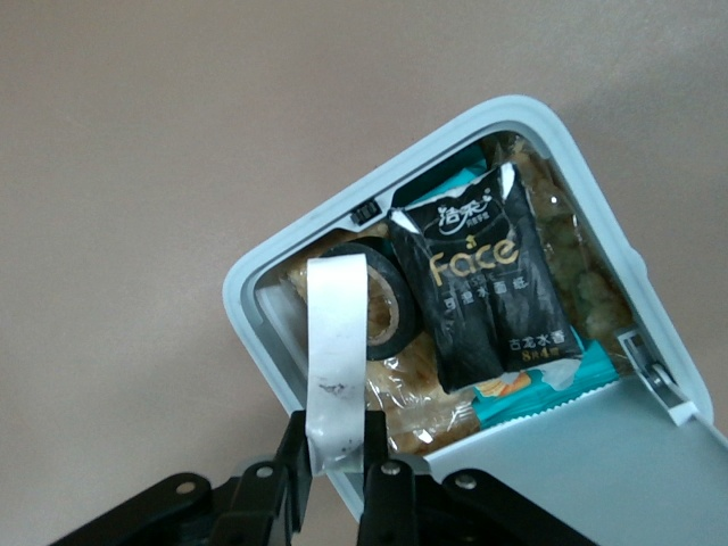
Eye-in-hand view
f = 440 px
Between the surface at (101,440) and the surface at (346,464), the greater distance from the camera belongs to the surface at (101,440).
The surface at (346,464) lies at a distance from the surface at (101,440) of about 335 mm.
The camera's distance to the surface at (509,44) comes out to 252 mm.
